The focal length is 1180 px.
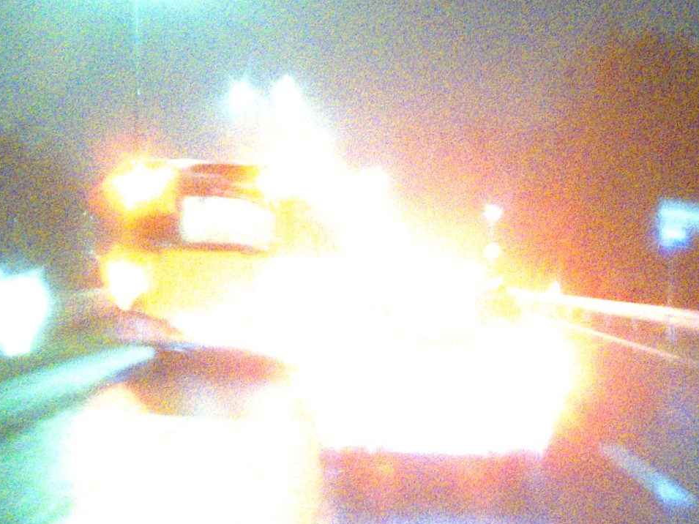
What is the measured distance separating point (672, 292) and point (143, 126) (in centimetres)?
1399

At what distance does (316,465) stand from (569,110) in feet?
114

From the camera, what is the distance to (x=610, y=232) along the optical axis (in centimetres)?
2766

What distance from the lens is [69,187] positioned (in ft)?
101

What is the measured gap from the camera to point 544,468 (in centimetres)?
832

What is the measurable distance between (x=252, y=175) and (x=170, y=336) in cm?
263

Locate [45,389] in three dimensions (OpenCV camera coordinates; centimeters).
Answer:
(-399, 160, 1583)

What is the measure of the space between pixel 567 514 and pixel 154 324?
11195 mm

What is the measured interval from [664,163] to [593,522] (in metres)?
21.1

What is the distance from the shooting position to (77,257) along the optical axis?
30.7 meters

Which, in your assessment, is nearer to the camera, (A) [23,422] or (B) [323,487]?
(B) [323,487]

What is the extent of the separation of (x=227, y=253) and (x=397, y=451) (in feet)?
33.5

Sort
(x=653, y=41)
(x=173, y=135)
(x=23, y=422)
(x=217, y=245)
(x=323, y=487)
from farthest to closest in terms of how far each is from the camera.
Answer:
(x=653, y=41) > (x=173, y=135) > (x=217, y=245) > (x=23, y=422) > (x=323, y=487)

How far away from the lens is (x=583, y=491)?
8400 millimetres

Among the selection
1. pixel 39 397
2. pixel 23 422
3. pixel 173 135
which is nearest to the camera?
pixel 23 422

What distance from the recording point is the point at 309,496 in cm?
832

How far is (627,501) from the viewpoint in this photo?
26.7ft

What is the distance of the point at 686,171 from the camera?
89.8ft

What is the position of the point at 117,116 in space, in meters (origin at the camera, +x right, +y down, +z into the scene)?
(-5.90, -3.53, 30.69)

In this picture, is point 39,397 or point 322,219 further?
point 322,219

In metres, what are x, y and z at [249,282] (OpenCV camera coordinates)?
(-1.51, 0.30, 18.02)

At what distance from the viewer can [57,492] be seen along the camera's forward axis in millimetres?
8429

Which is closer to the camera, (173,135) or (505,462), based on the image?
(505,462)
